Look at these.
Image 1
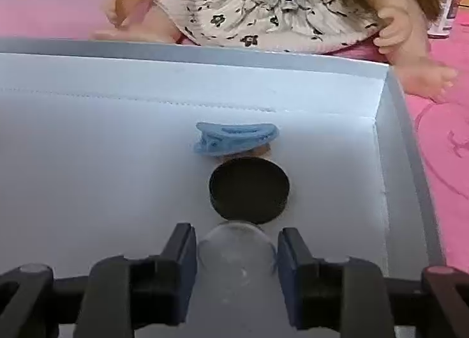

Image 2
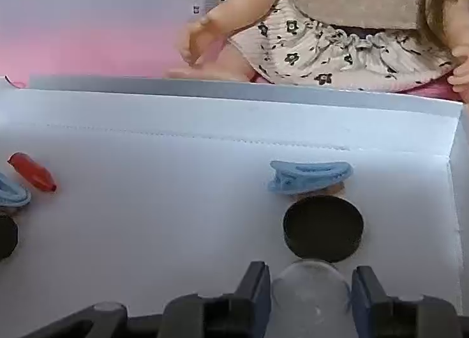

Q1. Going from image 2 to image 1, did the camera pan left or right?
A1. right

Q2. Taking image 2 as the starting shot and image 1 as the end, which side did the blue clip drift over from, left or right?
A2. right

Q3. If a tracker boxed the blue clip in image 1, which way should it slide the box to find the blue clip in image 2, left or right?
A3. right

